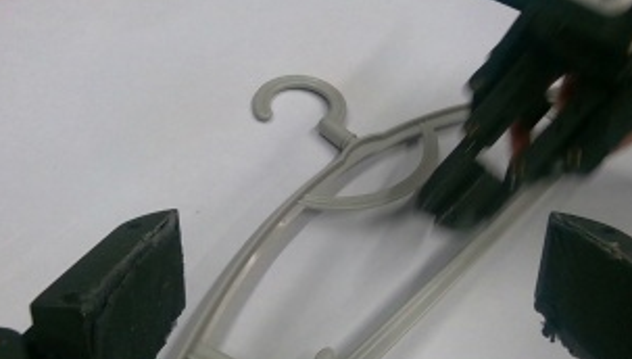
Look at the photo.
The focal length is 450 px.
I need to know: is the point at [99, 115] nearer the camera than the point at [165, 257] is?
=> no
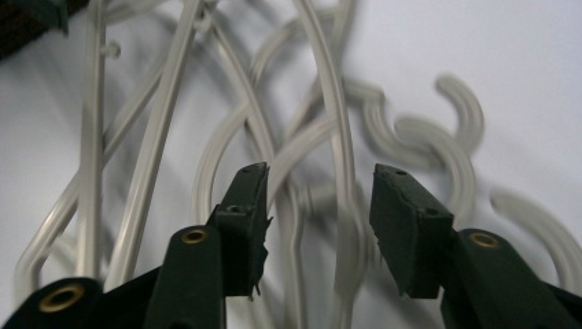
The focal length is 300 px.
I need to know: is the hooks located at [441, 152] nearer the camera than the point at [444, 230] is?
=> no
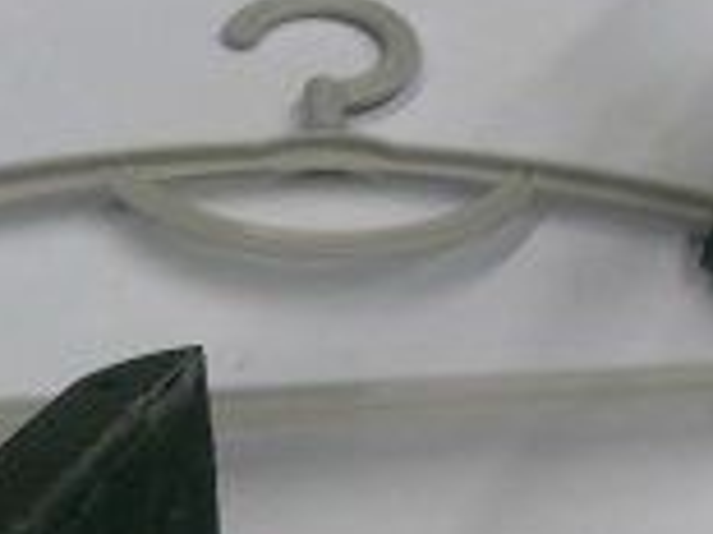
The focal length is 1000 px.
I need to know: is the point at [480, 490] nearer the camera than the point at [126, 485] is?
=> no
